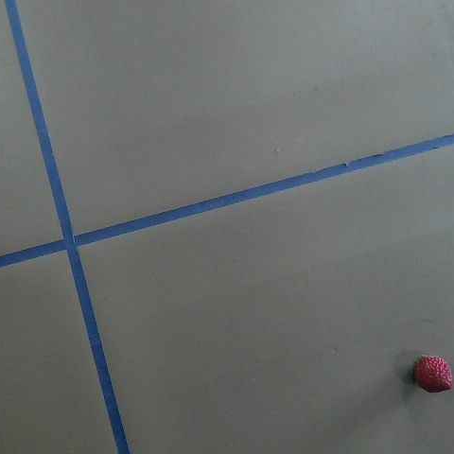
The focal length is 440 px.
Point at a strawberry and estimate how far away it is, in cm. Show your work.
Location: (431, 371)
Edge pixels: (433, 357), (433, 392)
Apparent size = 392 - 357 = 35 px
Actual size ≈ 2.9 cm
Distance = focal length * actual size / apparent size = 440 * 2.9 / 35 = 36.5 cm
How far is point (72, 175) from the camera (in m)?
0.405
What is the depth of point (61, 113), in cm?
40.9
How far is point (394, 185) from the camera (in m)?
0.416
